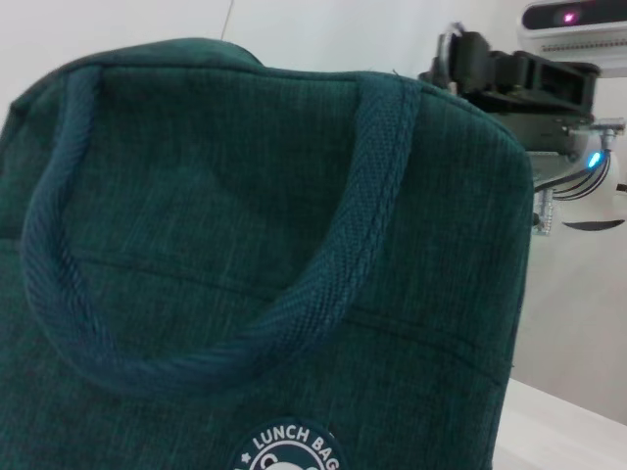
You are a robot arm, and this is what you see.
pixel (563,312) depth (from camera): 149 cm
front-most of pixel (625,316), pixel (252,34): pixel (252,34)
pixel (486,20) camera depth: 138 cm
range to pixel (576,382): 144 cm
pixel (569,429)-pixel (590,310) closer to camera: pixel (569,429)
